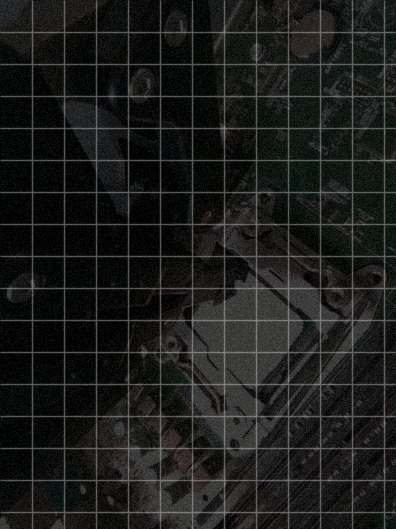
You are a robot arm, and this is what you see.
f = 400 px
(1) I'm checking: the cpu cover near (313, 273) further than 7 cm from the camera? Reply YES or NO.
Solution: YES
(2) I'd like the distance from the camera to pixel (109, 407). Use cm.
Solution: 11.5 cm
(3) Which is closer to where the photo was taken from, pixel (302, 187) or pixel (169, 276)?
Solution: Pixel (169, 276)
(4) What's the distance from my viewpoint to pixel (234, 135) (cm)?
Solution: 16.6 cm
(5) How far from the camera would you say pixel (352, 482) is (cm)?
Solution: 14.7 cm
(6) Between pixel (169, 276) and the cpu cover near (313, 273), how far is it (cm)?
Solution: 6.9 cm
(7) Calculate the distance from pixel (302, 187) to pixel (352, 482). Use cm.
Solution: 11.4 cm
